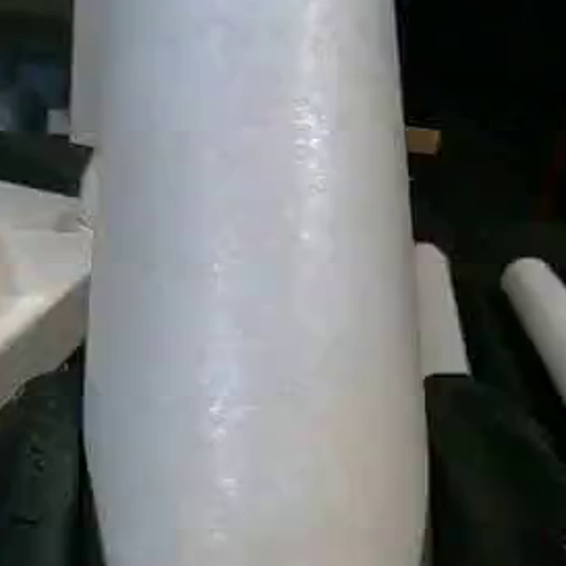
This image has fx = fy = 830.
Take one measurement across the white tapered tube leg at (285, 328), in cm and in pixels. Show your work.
Real size: about 3.7 cm
Endpoints: (92, 331), (414, 327)
Size in the image = sqrt((414 - 92)^2 + (331 - 327)^2) = 322 px
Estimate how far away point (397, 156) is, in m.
0.100
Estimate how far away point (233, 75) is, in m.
0.093
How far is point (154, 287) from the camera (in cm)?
9.1
